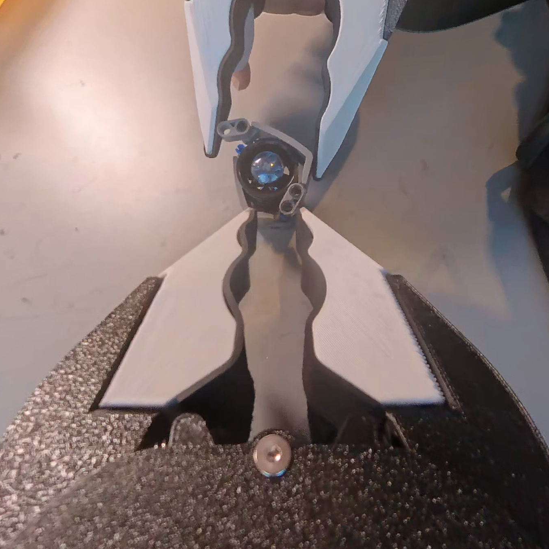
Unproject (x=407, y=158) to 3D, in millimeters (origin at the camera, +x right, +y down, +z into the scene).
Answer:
(80, -71, 192)

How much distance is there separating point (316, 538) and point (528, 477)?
36mm

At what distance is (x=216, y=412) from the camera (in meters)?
0.07

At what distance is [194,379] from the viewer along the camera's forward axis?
70 mm

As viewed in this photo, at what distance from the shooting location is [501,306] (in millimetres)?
164

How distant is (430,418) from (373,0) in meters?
0.15

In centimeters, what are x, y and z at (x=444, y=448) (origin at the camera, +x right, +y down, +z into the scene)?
(2.9, 3.0, 5.9)

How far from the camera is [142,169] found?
0.20 m

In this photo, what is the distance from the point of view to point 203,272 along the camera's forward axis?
98 millimetres

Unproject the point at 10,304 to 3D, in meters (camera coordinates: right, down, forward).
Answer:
(-0.140, 0.015, 0.180)

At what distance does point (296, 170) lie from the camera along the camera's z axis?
0.496 feet

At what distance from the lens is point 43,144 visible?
0.21 m

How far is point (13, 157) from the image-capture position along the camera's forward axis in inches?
8.22

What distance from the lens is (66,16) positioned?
247mm

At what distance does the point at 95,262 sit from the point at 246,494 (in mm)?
169
